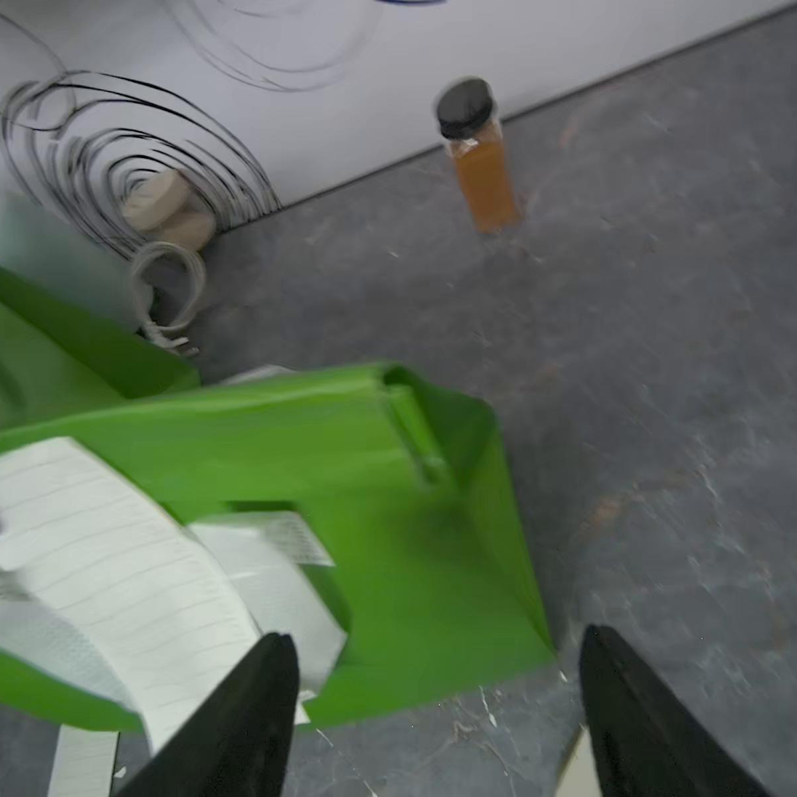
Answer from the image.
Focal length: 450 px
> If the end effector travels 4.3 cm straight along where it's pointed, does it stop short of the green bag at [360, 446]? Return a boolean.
False
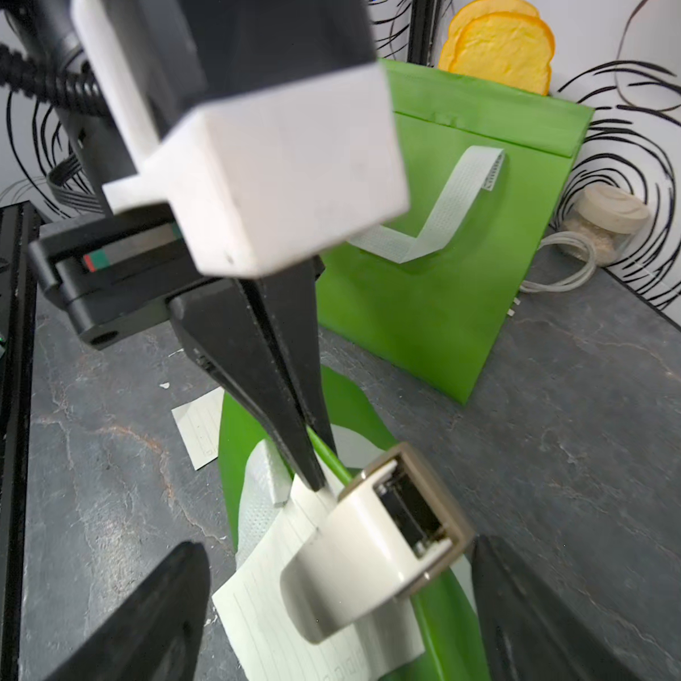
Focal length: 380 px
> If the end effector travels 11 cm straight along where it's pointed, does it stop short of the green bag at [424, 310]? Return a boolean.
True
